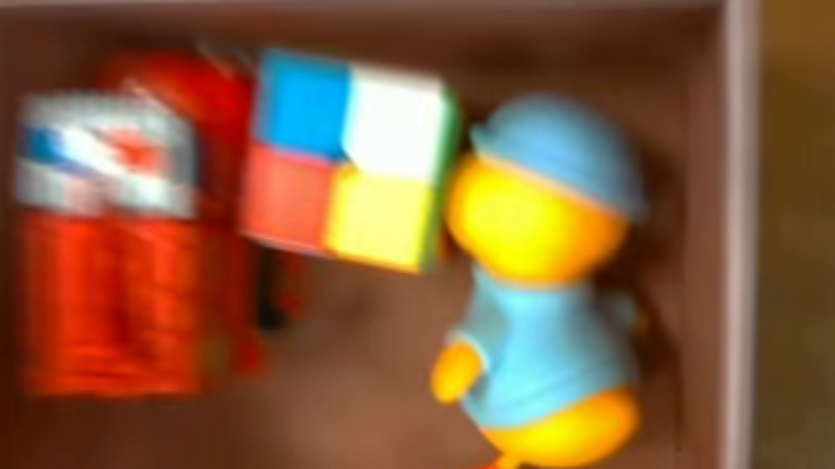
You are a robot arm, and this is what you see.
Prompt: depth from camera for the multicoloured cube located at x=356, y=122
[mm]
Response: 227 mm

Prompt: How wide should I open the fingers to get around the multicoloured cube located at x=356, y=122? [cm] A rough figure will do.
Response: 5 cm

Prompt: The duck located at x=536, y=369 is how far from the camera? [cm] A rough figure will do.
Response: 23 cm

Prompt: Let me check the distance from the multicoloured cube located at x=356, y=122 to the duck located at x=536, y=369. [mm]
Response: 85 mm

